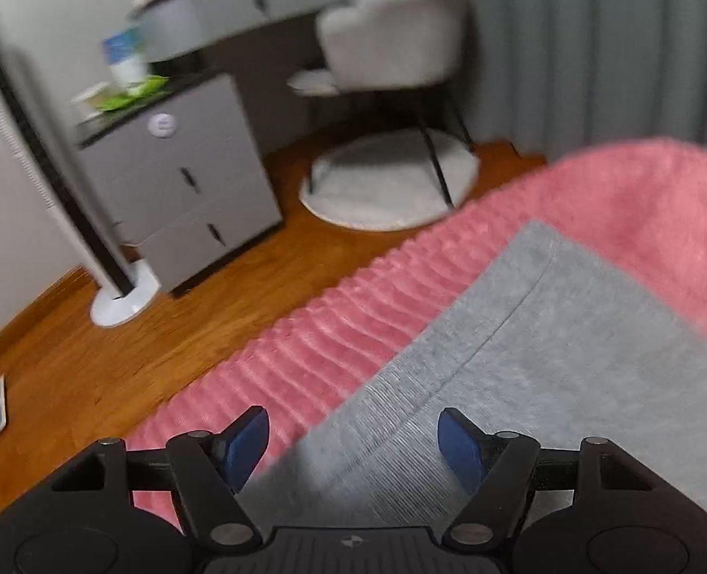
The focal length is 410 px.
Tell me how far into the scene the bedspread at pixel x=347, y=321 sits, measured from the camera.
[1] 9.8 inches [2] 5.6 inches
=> 1
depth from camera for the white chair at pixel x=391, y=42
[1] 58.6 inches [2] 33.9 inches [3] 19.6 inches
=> 2
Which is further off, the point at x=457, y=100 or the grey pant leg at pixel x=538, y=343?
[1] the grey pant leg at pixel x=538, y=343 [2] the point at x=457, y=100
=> 2
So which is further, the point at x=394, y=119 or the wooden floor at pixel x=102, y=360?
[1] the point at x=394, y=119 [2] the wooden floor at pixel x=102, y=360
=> 1
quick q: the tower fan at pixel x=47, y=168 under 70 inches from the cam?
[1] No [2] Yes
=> 2
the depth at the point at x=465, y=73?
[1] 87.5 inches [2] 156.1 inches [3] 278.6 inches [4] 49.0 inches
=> 4
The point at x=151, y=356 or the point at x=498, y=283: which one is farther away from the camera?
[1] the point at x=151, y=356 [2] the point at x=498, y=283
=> 1
